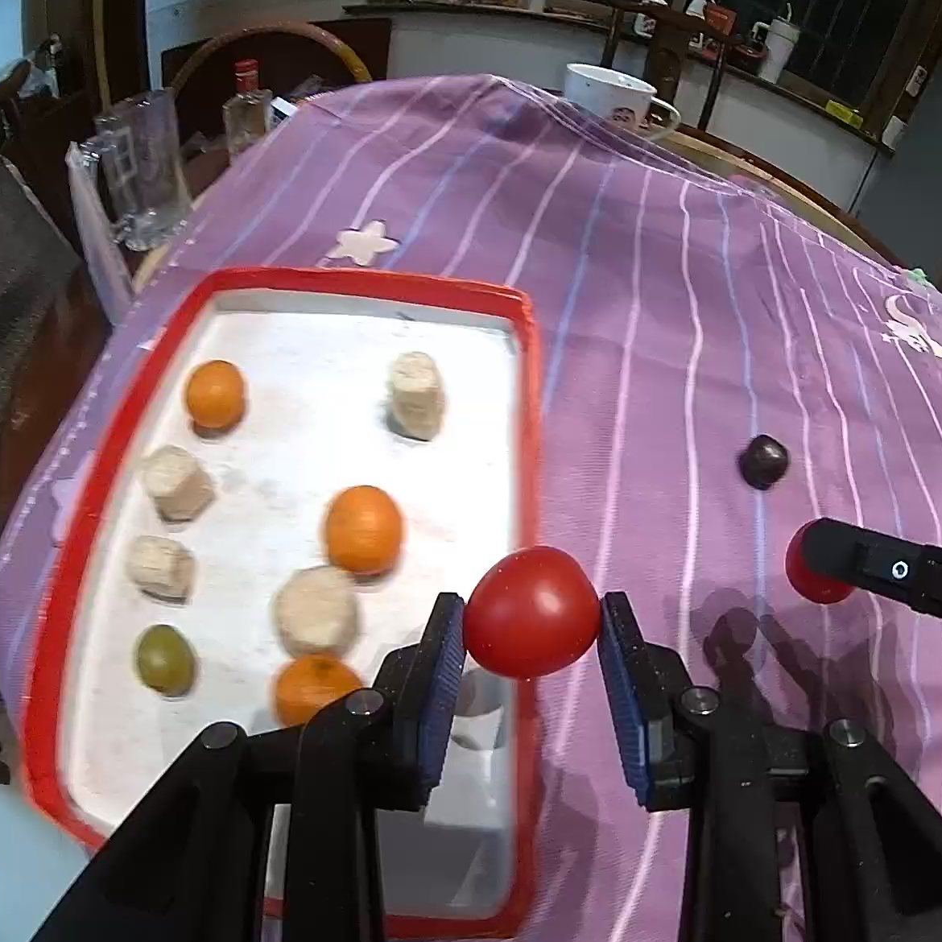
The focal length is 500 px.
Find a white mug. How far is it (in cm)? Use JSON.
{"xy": [610, 97], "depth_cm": 40.2}
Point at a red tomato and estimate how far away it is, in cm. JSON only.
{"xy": [530, 610], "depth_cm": 10.7}
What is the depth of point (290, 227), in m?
0.31
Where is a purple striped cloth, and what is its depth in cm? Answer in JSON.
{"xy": [696, 322], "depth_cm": 32.8}
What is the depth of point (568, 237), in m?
0.35
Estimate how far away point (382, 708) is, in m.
0.08
